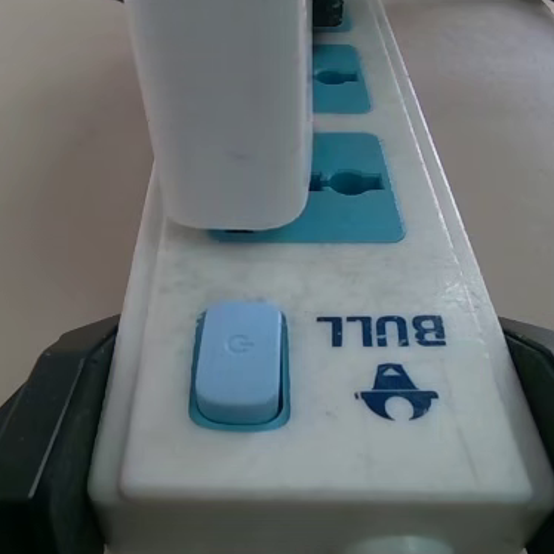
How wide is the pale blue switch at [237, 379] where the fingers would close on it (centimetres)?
1.1 cm
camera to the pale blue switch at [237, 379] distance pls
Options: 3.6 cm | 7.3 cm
7.3 cm
